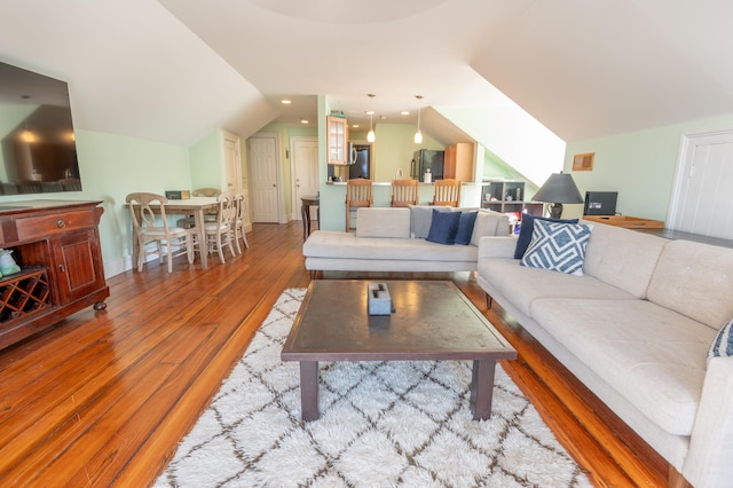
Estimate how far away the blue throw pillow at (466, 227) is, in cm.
354.1
